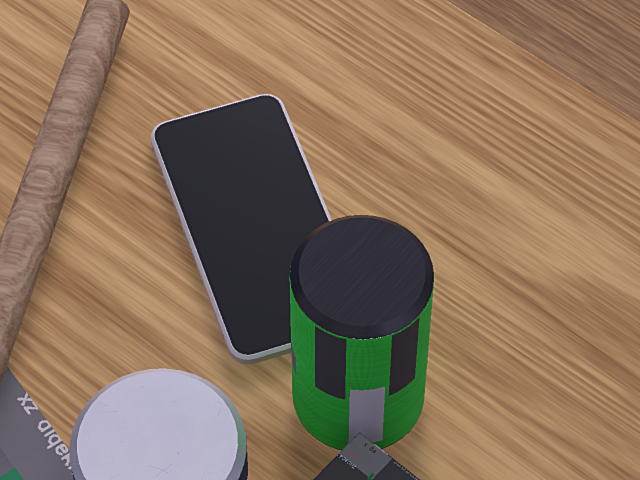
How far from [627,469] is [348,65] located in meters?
0.28

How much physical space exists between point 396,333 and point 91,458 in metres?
0.17

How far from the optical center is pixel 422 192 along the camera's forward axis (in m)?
1.19

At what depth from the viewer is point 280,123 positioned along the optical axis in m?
1.21

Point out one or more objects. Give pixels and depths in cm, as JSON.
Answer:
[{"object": "can", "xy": [360, 330], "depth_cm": 101.0}]

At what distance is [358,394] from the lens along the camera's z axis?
1.06 metres

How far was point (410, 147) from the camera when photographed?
1.21m

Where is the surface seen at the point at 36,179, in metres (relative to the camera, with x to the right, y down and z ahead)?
(-0.147, -0.031, 1.167)

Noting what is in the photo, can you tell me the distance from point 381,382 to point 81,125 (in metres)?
0.25

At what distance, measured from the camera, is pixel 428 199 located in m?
1.19

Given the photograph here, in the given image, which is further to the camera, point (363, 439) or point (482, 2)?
point (482, 2)

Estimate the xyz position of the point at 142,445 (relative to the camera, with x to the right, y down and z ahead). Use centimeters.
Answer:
(-8.5, 9.8, 107.4)

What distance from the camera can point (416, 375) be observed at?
3.505 feet

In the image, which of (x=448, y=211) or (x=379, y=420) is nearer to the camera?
(x=379, y=420)

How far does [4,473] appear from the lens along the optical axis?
110.5 centimetres

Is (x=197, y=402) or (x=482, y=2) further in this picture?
(x=482, y=2)

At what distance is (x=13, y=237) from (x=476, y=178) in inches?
9.73

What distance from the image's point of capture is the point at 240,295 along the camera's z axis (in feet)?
3.77
